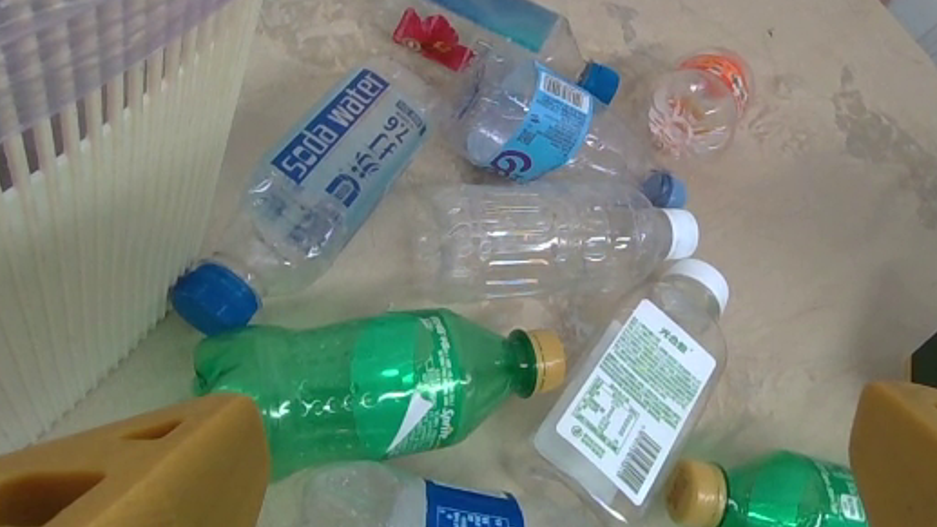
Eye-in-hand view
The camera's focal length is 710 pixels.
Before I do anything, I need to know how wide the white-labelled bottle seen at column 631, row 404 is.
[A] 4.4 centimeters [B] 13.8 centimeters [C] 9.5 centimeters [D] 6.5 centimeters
D
